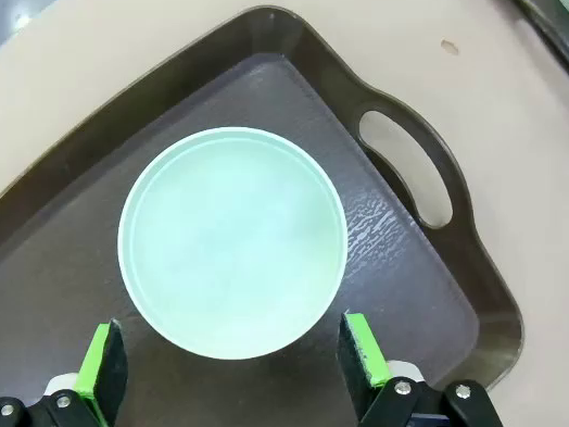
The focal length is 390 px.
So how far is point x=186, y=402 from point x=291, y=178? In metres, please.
0.156
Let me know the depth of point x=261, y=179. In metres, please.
0.195
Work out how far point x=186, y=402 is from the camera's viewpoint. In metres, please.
0.226
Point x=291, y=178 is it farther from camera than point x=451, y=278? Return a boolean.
false
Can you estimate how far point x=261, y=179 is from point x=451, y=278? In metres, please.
0.140
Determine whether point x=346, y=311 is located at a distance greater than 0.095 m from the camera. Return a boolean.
true
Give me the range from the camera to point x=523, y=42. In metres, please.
0.266
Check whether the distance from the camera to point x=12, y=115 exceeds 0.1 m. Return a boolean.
true
